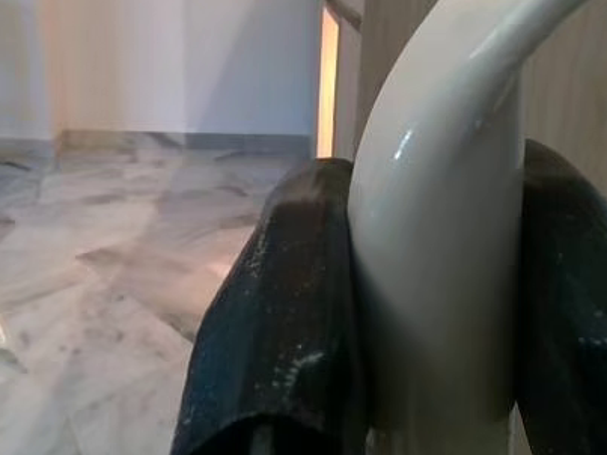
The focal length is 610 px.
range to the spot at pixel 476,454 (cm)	8
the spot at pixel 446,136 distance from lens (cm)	6
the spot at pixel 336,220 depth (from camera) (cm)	7
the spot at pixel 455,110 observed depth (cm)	6
